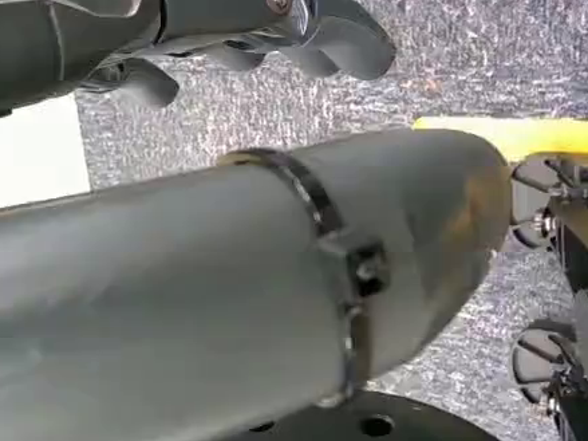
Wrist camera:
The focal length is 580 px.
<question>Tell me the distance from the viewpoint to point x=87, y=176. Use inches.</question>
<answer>37.4 inches</answer>
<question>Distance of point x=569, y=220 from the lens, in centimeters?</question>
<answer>43.5 centimeters</answer>
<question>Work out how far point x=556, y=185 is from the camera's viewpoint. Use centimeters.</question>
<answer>51.6 centimeters</answer>
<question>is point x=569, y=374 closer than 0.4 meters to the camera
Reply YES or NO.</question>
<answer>NO</answer>
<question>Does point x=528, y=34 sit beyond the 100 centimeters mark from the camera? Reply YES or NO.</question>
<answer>NO</answer>
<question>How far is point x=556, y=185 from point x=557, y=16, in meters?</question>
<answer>0.139 meters</answer>
